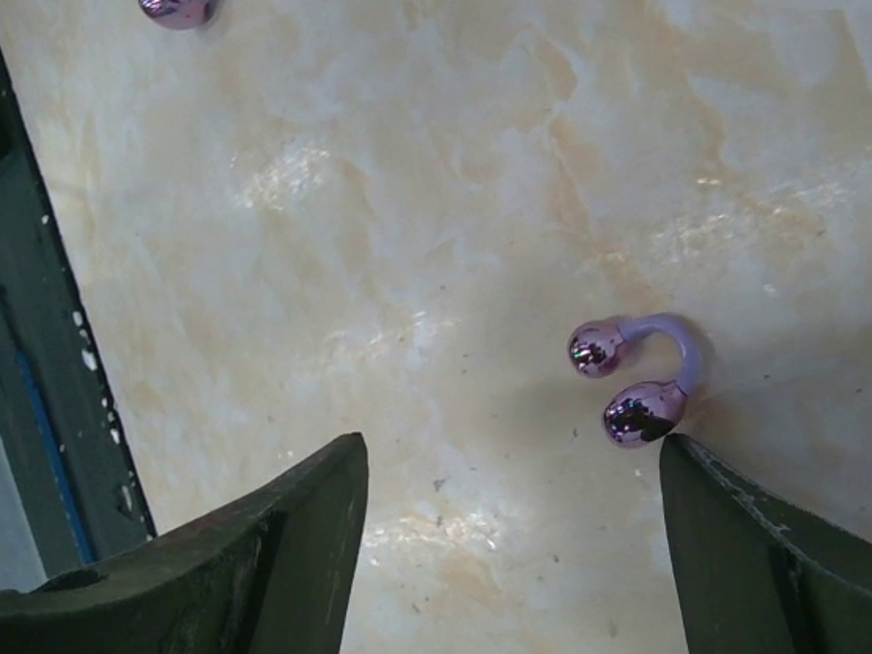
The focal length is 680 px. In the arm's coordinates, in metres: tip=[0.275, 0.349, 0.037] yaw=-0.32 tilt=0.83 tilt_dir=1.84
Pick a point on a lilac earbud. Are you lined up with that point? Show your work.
Lilac earbud: pixel (639, 415)
Where the gripper would land if lowered vertically: (562, 424)
Offset right in the picture ≈ 0.025 m
Offset up in the picture ≈ 0.008 m
Picture right, in the arm's axes = (cos(yaw), sin(yaw)) = (cos(-0.32), sin(-0.32)) = (0.949, -0.315)
Picture up, in the arm's axes = (-sin(yaw), cos(yaw)) = (0.315, 0.949)
Move = offset right · picture right + offset up · picture up = 0.025 · (0.949, -0.315) + 0.008 · (0.315, 0.949) = (0.026, 0.000) m
New position = tip + move = (0.275, 0.349) + (0.026, 0.000) = (0.301, 0.349) m
Distance to move = √(0.026² + 0.000²) = 0.026 m
Lined up (within 0.02 m)? 0.026 ≥ 0.02, so no
